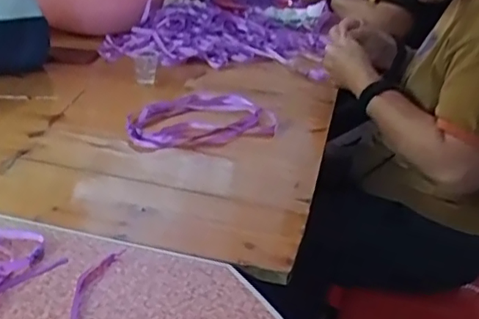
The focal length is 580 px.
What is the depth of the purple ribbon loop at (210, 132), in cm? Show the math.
Opposite edges: (126, 126), (275, 116)
Physical size ≈ 24.1 cm
Size in the image = √((275 - 126)² + (126 - 116)²) = 149 px
Distance = focal length × physical size / size in the image = 580 × 24.1 / 149 = 93.8 cm
